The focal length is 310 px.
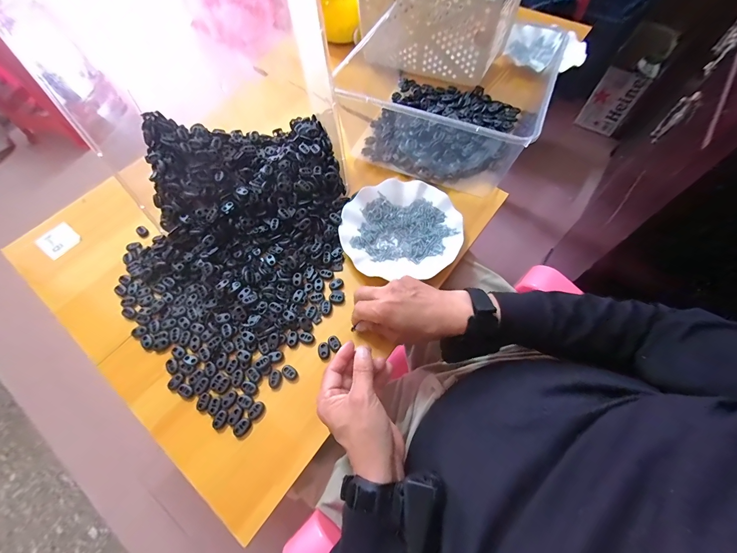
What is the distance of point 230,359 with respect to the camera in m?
0.406

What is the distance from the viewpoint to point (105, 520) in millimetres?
736

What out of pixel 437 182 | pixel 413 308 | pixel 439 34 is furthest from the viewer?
pixel 439 34

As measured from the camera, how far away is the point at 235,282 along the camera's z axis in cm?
43.8

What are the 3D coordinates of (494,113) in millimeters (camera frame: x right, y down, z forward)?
(243, -313, 599)

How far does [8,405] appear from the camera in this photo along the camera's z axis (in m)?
0.879

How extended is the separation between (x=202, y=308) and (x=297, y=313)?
13.8 cm

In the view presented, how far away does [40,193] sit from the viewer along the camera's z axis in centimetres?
154.5

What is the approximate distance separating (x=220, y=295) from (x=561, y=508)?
17.99 inches

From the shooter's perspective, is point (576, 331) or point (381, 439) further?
point (576, 331)

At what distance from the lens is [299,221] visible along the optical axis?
476 mm

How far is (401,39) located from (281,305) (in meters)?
0.587

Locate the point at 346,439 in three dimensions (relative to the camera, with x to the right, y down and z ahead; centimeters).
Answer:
(-2.1, 16.0, 30.6)

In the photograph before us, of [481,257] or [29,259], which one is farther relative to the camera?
[481,257]

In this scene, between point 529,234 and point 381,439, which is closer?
point 381,439

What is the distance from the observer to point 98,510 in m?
0.750

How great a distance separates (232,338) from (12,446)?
3.096 feet

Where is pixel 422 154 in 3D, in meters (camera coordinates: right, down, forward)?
(0.092, -0.209, 0.535)

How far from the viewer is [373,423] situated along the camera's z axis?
30.6 cm

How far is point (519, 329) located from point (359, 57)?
2.112 ft

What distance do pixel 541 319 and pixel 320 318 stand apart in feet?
0.922

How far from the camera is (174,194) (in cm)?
45.9

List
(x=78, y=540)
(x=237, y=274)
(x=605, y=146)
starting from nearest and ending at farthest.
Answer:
(x=237, y=274) → (x=78, y=540) → (x=605, y=146)
